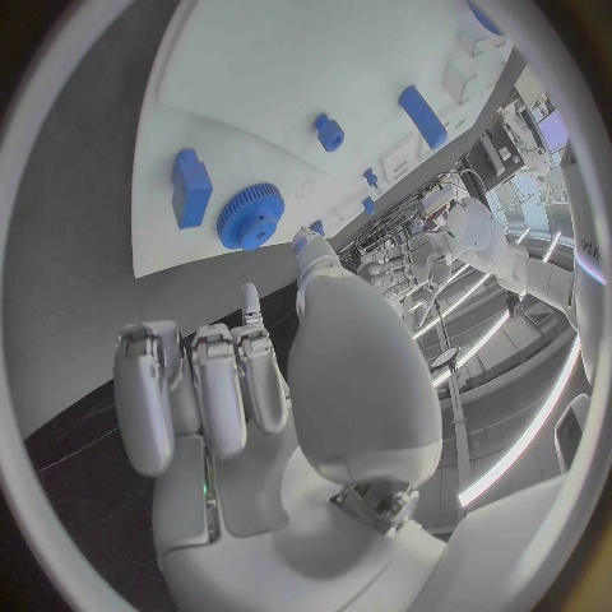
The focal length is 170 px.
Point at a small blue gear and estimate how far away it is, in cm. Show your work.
Position in the image: (249, 219)
Endpoints: (223, 245), (278, 190)
Apparent size = √((278 - 223)² + (245 - 190)²) = 78 px
Physical size ≈ 5.7 cm
Depth = focal length · physical size / apparent size = 170 · 5.7 / 78 = 12.4 cm
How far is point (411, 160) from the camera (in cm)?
19.3
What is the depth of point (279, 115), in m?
0.06
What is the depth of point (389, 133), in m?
0.13
